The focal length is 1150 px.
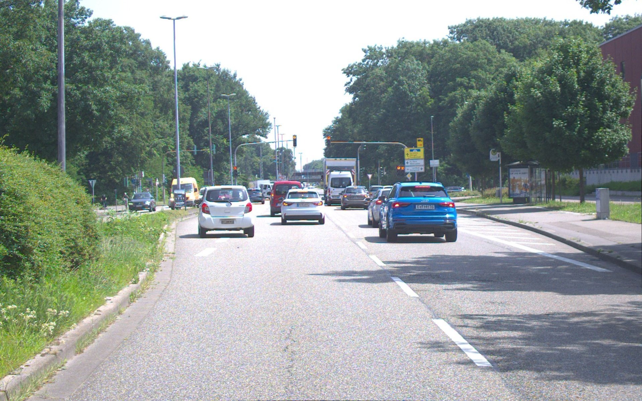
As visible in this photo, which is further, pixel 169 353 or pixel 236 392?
pixel 169 353

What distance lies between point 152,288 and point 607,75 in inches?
1642

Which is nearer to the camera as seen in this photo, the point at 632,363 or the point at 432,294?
the point at 632,363

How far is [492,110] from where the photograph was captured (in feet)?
230

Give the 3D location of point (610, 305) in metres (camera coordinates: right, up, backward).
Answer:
(3.72, -1.38, -14.61)

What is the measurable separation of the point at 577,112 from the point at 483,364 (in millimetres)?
45141

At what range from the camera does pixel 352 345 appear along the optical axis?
35.0 ft

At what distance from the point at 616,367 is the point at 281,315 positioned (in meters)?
4.67

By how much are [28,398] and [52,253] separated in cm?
523

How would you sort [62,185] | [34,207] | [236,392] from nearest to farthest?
[236,392], [34,207], [62,185]

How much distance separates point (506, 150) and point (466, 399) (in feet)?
206

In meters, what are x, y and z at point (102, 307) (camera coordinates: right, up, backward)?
(-2.34, -1.20, -12.41)

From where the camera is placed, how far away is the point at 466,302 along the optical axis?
14.8 m

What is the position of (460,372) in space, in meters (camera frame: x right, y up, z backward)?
(1.14, -1.41, -9.21)

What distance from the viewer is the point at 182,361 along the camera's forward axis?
31.7ft

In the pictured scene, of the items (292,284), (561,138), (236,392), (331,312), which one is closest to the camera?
(236,392)

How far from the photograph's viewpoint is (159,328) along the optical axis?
39.2ft

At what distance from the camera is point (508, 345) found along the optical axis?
35.5ft

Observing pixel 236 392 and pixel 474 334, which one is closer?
pixel 236 392

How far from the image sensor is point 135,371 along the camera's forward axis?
30.0 feet

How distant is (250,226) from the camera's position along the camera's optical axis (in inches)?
1290

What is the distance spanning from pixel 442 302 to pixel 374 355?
4.86 metres

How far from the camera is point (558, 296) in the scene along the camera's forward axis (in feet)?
51.7
